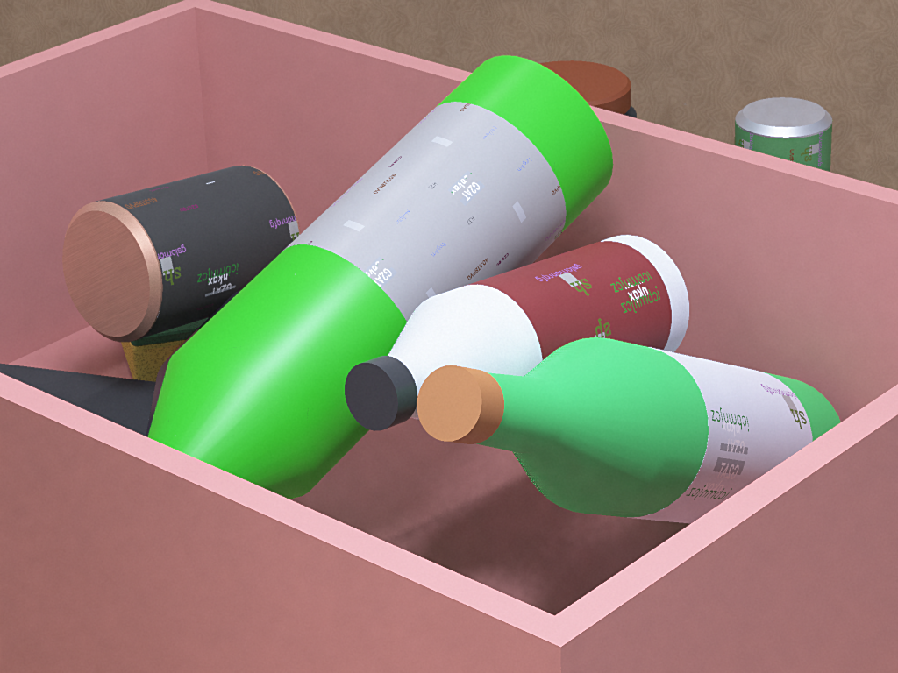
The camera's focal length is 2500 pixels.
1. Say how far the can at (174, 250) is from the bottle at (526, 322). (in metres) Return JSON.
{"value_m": 0.242}
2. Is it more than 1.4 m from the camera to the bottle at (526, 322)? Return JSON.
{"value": false}
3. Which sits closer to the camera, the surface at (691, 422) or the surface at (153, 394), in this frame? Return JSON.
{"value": "surface at (691, 422)"}
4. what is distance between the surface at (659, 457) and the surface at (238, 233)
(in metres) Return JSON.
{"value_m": 0.331}
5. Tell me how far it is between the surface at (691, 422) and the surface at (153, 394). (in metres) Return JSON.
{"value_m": 0.354}
